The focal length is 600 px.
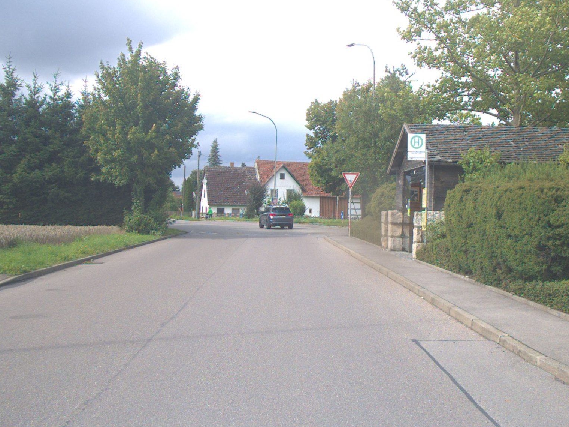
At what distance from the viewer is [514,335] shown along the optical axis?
686 centimetres

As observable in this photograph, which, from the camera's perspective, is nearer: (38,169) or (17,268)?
(17,268)

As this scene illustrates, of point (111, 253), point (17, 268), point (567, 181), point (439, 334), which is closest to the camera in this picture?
point (439, 334)

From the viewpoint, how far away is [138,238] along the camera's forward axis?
26570 millimetres

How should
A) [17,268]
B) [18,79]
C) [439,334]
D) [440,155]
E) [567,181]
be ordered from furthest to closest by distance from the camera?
[18,79] → [440,155] → [17,268] → [567,181] → [439,334]

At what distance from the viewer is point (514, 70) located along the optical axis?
2316 centimetres

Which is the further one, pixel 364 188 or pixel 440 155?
pixel 364 188

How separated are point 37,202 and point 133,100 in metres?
8.58

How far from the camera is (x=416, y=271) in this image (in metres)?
13.5

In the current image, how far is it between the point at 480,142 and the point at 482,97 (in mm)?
8608

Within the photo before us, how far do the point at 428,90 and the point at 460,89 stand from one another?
1300mm

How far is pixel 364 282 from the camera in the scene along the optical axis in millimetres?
12490

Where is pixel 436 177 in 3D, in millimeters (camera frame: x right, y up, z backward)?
(4151, 941, -16284)

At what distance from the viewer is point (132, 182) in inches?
1264

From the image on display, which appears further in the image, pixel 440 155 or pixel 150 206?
pixel 150 206

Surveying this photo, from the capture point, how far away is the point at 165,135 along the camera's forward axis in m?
31.0

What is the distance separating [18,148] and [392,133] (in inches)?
819

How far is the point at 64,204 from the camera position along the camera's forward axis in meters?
34.9

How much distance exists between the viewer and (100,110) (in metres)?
33.3

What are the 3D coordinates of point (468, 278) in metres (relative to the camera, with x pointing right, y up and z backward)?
(3.61, -1.22, -11.77)

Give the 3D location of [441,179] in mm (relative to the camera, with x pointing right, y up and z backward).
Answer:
(4290, 890, -16358)

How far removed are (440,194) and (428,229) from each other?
116 cm

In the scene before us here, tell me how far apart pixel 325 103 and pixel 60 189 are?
21.5m
